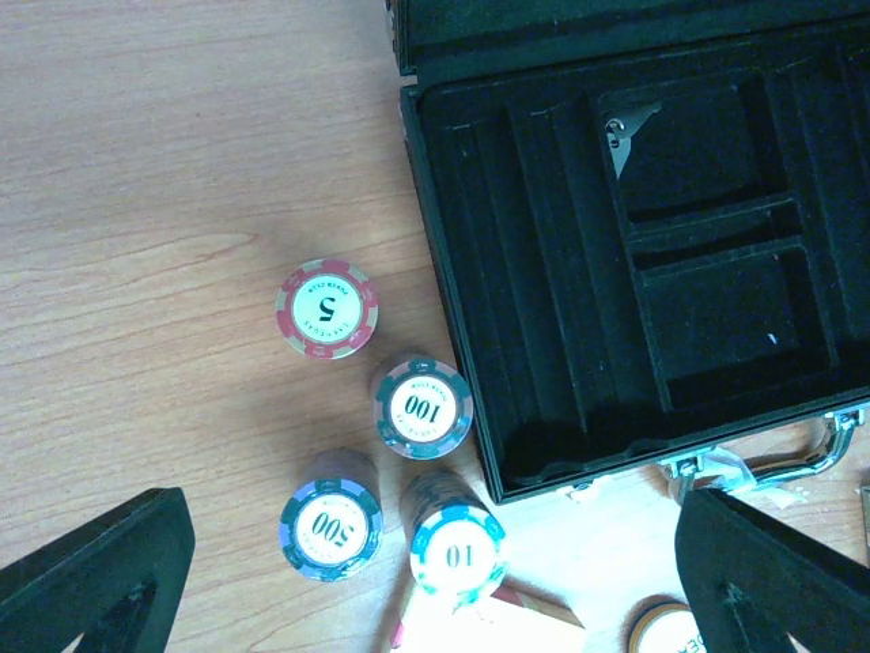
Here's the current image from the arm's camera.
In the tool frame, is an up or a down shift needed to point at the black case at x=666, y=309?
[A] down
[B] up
[A]

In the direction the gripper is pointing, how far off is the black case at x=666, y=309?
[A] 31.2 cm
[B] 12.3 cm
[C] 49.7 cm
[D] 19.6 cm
[D]

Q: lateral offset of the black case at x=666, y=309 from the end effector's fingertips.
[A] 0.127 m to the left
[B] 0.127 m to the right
[B]

